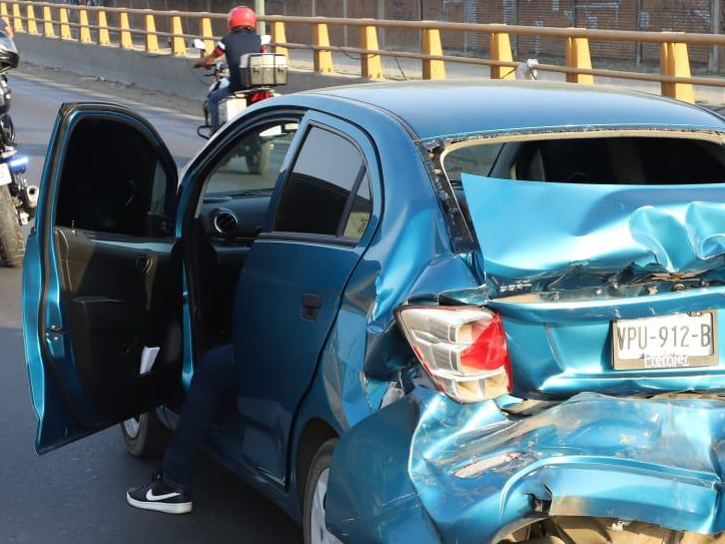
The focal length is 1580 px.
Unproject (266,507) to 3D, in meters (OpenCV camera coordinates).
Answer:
(-0.36, 0.90, 6.02)

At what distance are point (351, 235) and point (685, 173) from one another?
4.00 feet

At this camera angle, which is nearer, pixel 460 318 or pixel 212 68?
pixel 460 318

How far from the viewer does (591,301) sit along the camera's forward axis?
4254 mm

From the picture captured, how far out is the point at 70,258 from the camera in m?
5.80

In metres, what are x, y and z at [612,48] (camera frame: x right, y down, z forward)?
(5.29, -4.73, 33.38)

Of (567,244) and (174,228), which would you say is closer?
(567,244)

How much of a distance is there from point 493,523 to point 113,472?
2840 millimetres

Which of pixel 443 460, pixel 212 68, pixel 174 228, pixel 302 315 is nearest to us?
pixel 443 460

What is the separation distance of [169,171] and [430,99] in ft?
4.94

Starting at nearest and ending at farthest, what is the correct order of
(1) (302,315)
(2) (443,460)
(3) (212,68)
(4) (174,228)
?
1. (2) (443,460)
2. (1) (302,315)
3. (4) (174,228)
4. (3) (212,68)

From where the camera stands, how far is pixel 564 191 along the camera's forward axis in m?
4.32

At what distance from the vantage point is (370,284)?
455cm

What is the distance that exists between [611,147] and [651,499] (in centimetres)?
155

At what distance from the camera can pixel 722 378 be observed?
4.46m

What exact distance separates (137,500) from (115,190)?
4.72 feet

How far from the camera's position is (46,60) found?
3596 cm

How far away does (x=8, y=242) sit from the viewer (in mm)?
11003

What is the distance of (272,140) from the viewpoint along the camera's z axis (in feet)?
20.1

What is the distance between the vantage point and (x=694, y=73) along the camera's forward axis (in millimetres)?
31650

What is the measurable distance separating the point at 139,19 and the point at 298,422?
5001 cm

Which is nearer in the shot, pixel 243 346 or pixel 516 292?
pixel 516 292

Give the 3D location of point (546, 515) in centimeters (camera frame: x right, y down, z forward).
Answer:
(48, 63, 410)
